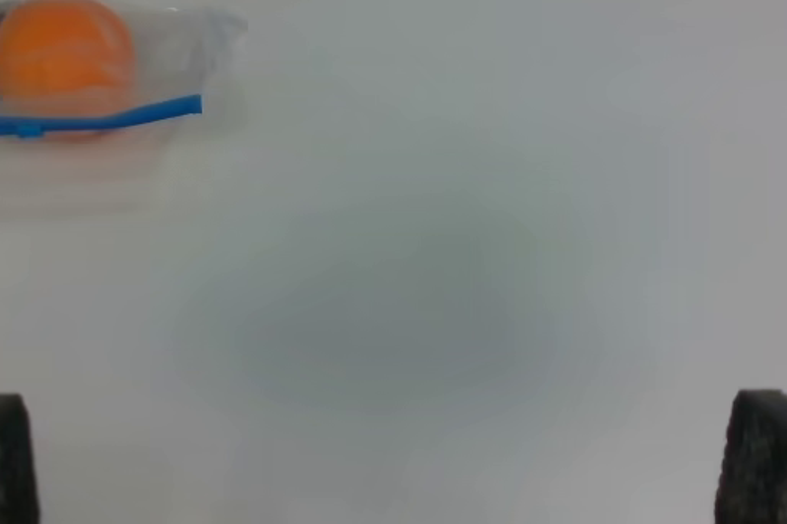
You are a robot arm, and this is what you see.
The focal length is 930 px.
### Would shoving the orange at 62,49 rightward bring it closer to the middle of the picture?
yes

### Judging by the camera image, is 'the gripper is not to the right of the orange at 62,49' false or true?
false

